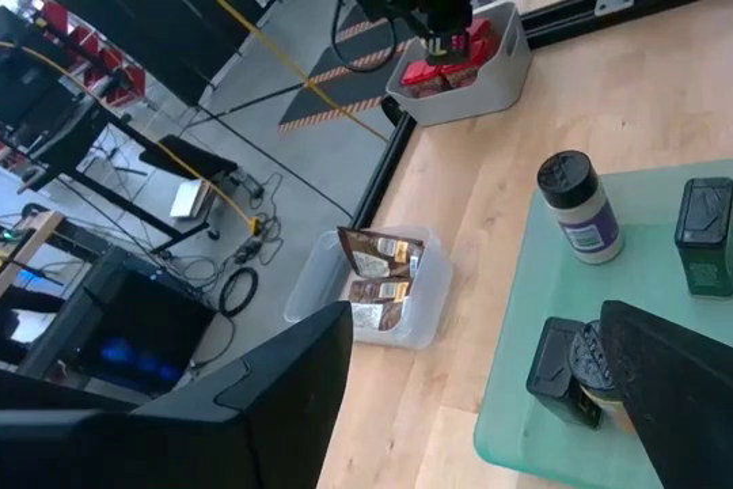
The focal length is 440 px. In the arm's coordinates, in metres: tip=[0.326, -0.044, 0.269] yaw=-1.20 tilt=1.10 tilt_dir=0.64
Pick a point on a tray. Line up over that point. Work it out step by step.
Tray: pixel (589, 459)
Spot straight below the gripper: below the image
Offset right in the image ≈ -0.028 m
Offset up in the image ≈ 0.032 m
Image right, in the arm's axes = (cos(yaw), sin(yaw)) = (cos(-1.20), sin(-1.20)) = (0.362, -0.932)
Image up, in the arm's axes = (-sin(yaw), cos(yaw)) = (0.932, 0.362)
Move = offset right × image right + offset up × image up = -0.028 × (0.362, -0.932) + 0.032 × (0.932, 0.362) = (0.020, 0.038) m
New position = tip + move = (0.326, -0.044) + (0.020, 0.038) = (0.346, -0.006) m
Distance to move = √(0.020² + 0.038²) = 0.043 m
Lined up before moving (within 0.02 m)? 0.043 ≥ 0.02, so no
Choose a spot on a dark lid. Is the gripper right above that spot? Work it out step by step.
Dark lid: pixel (566, 174)
Spot straight below the gripper: below the image
Offset right in the image ≈ 0.020 m
Offset up in the image ≈ 0.210 m
Image right, in the arm's axes = (cos(yaw), sin(yaw)) = (cos(-1.20), sin(-1.20)) = (0.362, -0.932)
Image up, in the arm's axes = (-sin(yaw), cos(yaw)) = (0.932, 0.362)
Move = offset right × image right + offset up × image up = 0.020 × (0.362, -0.932) + 0.210 × (0.932, 0.362) = (0.203, 0.057) m
New position = tip + move = (0.326, -0.044) + (0.203, 0.057) = (0.529, 0.013) m
Distance to move = √(0.203² + 0.057²) = 0.211 m
Lined up (within 0.02 m)? 0.211 ≥ 0.02, so no
